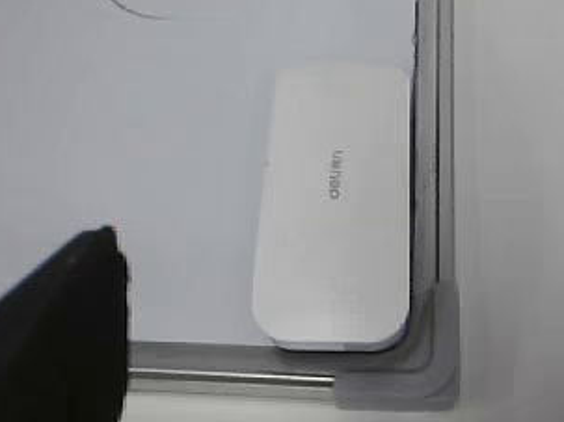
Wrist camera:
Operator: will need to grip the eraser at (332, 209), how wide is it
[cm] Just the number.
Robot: 6.2
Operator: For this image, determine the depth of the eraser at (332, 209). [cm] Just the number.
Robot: 37.4
